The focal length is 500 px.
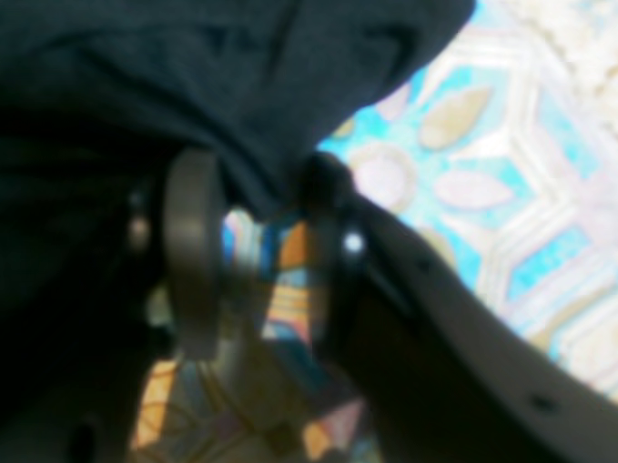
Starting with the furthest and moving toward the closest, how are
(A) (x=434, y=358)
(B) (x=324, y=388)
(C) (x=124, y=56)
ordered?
(B) (x=324, y=388) > (C) (x=124, y=56) > (A) (x=434, y=358)

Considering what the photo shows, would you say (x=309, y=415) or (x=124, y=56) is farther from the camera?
(x=309, y=415)

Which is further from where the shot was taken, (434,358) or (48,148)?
(48,148)

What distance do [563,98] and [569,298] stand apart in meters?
0.046

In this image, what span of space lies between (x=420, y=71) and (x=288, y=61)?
0.031 meters

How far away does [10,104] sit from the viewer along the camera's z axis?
0.335 ft

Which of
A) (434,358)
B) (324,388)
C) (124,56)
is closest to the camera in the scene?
(434,358)

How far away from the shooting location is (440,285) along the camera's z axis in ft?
0.252

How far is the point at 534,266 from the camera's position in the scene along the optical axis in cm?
12.2

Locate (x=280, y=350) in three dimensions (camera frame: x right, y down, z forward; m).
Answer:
(-0.007, 0.029, 0.123)

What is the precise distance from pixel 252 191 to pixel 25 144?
0.174ft

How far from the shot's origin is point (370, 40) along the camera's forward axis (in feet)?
0.348

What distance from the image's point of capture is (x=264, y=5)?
106 mm

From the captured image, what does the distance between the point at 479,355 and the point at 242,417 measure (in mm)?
78

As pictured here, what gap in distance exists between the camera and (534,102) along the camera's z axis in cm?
11.8

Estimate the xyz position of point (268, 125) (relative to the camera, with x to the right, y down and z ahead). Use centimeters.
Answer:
(-0.9, -2.3, 10.7)

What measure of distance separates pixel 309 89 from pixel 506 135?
47 millimetres

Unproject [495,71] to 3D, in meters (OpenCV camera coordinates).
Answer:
(0.042, -0.036, 0.117)

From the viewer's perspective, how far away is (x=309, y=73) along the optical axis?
0.106 metres

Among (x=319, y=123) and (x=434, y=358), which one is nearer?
(x=434, y=358)

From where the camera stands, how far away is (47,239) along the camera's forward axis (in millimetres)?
108

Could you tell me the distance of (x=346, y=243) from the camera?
8.3 cm
